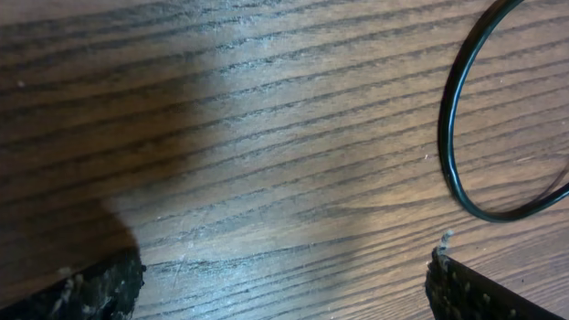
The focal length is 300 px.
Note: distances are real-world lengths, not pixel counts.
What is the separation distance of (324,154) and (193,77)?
0.053m

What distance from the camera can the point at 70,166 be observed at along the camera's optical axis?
8.4 centimetres

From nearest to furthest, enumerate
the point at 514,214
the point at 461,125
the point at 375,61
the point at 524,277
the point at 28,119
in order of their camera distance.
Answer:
the point at 28,119, the point at 375,61, the point at 461,125, the point at 514,214, the point at 524,277

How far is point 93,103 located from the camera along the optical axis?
0.083 meters

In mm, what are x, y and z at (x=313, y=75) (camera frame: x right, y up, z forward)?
(10, 29, 103)

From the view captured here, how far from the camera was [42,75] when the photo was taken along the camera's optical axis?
0.077 meters

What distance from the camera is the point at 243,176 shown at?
0.336 ft

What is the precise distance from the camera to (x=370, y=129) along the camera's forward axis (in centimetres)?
11.5

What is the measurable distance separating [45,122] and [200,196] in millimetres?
47

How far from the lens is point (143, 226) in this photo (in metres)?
0.095

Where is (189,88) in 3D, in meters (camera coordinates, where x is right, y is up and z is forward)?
(-0.029, 0.022, 0.090)

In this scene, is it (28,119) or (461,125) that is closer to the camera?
(28,119)

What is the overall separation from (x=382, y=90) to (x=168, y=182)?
84 millimetres

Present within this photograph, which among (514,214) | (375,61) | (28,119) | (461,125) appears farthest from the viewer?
(514,214)

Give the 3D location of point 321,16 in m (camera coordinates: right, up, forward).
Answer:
(0.013, 0.048, 0.099)

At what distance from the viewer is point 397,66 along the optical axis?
113 mm

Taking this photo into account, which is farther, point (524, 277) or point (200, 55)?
point (524, 277)

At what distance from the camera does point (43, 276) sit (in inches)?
3.50

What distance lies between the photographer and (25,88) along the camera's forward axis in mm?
77

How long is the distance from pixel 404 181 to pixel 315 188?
42 mm

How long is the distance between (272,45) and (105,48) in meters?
0.048
